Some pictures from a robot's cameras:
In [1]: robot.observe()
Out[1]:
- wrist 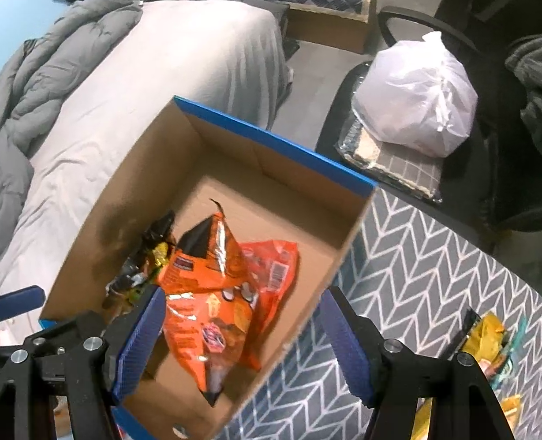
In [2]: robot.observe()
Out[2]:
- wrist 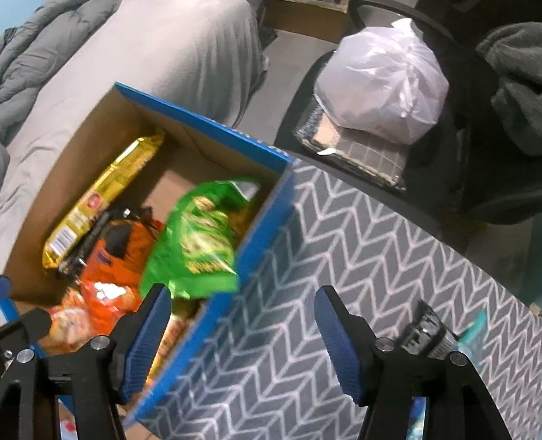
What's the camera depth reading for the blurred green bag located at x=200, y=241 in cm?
17.0 centimetres.
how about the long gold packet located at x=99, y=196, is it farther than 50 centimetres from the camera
No.
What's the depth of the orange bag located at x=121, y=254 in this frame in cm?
18.1 centimetres.
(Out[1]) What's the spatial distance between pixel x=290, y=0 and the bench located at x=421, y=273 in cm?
136.5 centimetres.
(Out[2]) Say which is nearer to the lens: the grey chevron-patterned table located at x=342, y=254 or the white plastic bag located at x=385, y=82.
The grey chevron-patterned table.
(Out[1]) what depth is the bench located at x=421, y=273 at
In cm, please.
27.0 centimetres.
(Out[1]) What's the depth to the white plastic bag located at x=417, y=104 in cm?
41.0 centimetres.
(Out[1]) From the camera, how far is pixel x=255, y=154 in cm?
27.4 centimetres.
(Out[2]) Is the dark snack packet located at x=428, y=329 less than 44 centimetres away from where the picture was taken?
Yes.
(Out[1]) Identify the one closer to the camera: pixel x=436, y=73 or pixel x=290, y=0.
Pixel x=436, y=73.
